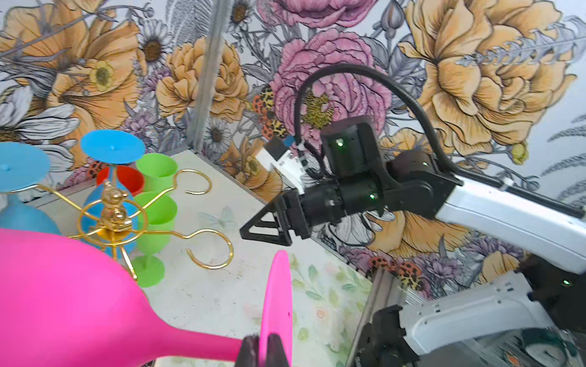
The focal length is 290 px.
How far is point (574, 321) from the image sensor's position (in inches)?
16.24

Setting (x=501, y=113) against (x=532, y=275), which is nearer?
(x=532, y=275)

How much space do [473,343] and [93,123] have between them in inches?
42.64

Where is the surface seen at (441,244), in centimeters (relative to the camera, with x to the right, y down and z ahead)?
(37.6, 14.6, 78.9)

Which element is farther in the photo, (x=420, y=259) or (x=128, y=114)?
(x=420, y=259)

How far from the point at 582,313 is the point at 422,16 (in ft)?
1.801

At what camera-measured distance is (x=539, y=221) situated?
0.382 metres

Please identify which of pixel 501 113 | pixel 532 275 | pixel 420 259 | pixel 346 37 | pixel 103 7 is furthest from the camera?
pixel 420 259

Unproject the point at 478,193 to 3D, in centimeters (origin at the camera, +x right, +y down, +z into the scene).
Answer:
(22.4, 1.2, 38.3)

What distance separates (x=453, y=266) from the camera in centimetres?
79.6

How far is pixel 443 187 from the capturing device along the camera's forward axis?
382 mm

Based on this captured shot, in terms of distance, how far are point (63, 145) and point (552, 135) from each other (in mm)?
1029

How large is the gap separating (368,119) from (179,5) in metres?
0.601

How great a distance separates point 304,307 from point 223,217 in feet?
1.000

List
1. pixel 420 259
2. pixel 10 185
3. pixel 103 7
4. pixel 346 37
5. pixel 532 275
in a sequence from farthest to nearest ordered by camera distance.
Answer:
pixel 420 259 → pixel 346 37 → pixel 103 7 → pixel 532 275 → pixel 10 185

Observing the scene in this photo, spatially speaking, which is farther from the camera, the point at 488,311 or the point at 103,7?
the point at 103,7

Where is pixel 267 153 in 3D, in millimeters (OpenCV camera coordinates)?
(-42, -42, 436)

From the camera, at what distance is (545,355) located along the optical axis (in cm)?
83.1

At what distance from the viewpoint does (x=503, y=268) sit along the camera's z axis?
748 millimetres

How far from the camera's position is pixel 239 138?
956mm

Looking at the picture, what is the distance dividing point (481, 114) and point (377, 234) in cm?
36.8

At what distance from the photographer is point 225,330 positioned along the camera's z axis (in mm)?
548

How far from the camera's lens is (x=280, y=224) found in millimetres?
405
